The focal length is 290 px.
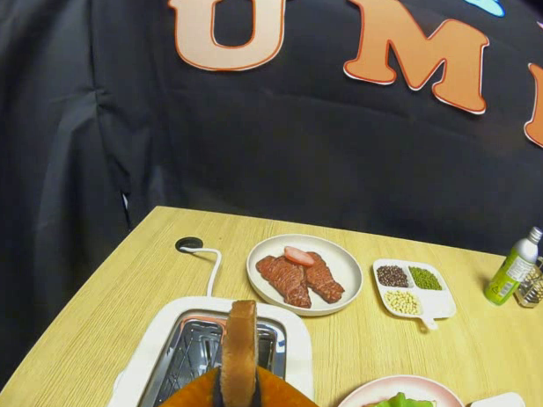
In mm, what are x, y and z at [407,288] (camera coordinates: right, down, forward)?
(249, 163, 459)

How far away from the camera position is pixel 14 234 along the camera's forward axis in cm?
49.4

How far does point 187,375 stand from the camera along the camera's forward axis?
0.505 feet

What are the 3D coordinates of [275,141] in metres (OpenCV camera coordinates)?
(0.012, -0.180, 0.719)

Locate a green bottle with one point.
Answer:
(510, 269)

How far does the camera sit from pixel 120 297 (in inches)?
14.92

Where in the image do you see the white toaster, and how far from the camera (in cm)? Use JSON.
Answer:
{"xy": [143, 364], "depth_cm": 13.8}

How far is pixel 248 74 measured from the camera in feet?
2.109

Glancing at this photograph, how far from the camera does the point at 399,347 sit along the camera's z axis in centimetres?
34.9

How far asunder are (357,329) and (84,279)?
2.548 feet

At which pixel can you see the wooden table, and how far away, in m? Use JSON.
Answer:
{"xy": [80, 346], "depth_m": 0.278}

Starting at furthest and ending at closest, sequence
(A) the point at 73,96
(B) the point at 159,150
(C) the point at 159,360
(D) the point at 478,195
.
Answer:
(B) the point at 159,150
(D) the point at 478,195
(A) the point at 73,96
(C) the point at 159,360

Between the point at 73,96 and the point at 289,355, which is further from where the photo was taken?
the point at 73,96

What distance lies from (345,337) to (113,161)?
770 mm

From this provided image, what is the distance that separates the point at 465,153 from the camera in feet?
2.025

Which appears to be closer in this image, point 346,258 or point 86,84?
point 346,258

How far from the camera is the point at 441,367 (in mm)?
308

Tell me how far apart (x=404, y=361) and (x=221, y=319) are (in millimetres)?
308

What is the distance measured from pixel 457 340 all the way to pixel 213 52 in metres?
0.861

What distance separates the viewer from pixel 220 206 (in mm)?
849
